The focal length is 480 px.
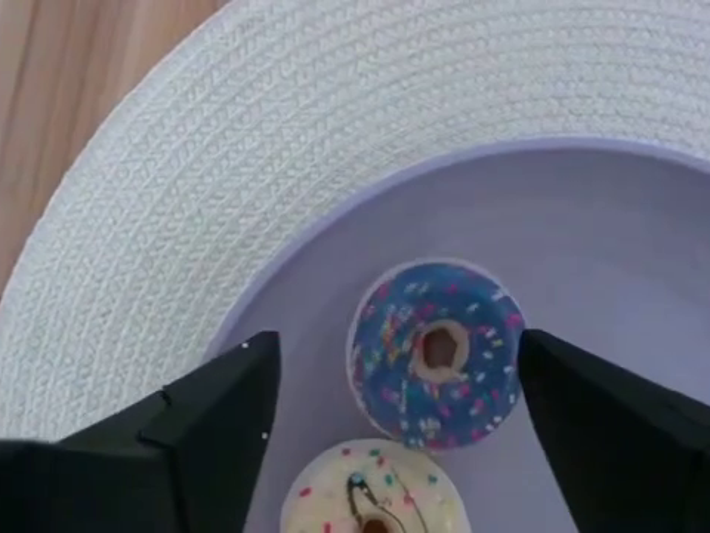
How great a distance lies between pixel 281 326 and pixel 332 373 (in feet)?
0.064

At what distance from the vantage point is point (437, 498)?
120 mm

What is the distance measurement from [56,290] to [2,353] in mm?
25

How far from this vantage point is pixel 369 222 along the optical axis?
0.418 ft

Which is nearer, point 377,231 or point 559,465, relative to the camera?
point 559,465

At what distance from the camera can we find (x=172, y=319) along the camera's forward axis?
142 millimetres

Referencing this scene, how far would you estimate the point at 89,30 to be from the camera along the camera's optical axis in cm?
14.9

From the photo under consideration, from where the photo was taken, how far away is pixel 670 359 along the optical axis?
0.132m

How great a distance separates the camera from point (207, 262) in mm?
142

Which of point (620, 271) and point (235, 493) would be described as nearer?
point (235, 493)

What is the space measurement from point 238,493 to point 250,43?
123mm

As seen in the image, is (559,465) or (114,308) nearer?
(559,465)

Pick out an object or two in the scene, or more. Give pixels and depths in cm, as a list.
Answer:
- white donut (360, 493): 11.9 cm
- blue sprinkled donut (435, 353): 12.3 cm
- purple plate (666, 282): 13.0 cm

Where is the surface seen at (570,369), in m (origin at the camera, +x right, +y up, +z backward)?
(0.038, -0.018, -0.084)

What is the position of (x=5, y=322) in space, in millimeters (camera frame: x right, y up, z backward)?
(-105, -17, -144)

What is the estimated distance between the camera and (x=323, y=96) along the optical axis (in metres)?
0.142

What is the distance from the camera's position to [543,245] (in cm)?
13.3

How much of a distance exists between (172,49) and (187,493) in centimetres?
13.2
